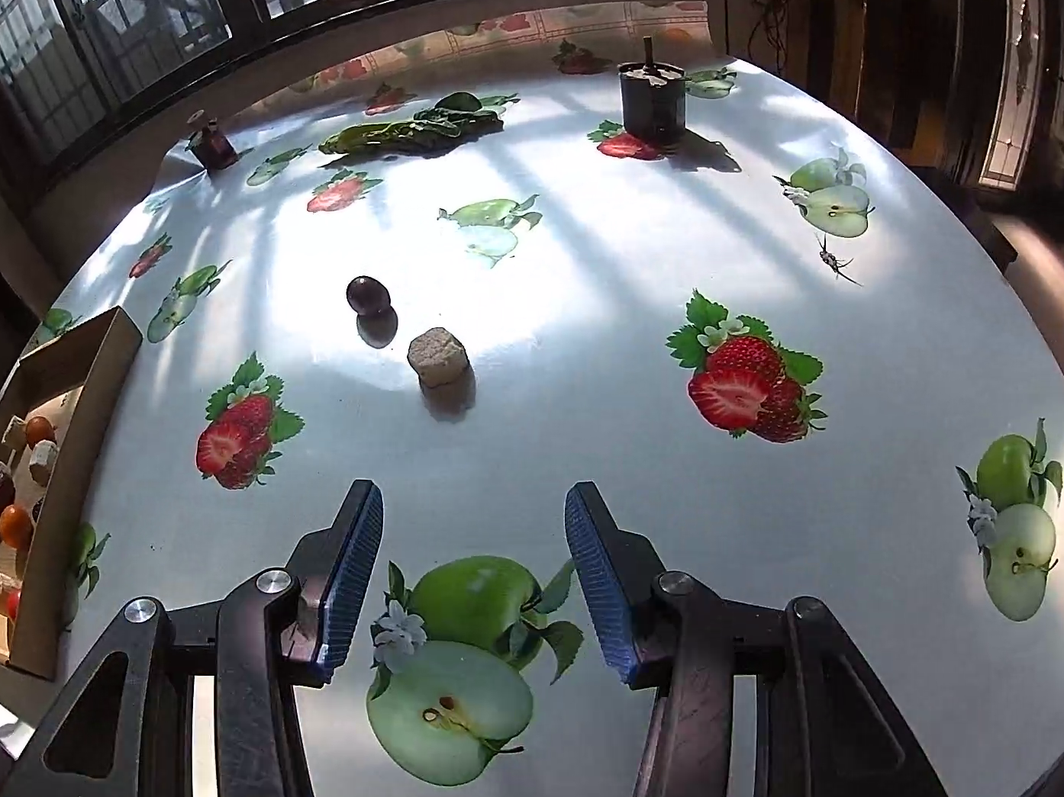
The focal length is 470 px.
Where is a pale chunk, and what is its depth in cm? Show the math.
Pixel: (436, 356)
Edge pixels: (423, 333), (451, 380)
Span in the image = √((451 − 423)² + (380 − 333)²) = 55 px
Physical span ≈ 2.8 cm
Depth = focal length × physical span ÷ span in the image = 470 × 2.8 ÷ 55 = 23.9 cm
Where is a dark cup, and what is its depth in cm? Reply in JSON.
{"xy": [651, 98], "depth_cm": 32.0}
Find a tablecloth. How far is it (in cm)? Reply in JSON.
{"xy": [630, 316], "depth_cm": 22.9}
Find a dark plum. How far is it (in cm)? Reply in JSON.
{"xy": [368, 296], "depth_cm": 26.1}
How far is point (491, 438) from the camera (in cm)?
20.4
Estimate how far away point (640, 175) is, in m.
0.31
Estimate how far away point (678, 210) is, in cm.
27.8
